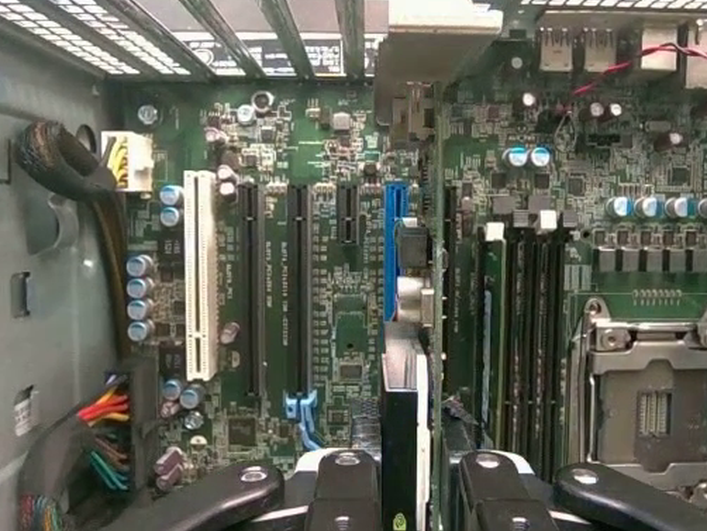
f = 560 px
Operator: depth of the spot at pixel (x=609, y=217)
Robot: approx. 235 mm
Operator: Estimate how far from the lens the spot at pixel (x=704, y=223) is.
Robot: approx. 234 mm
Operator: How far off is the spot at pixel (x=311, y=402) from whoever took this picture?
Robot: approx. 237 mm
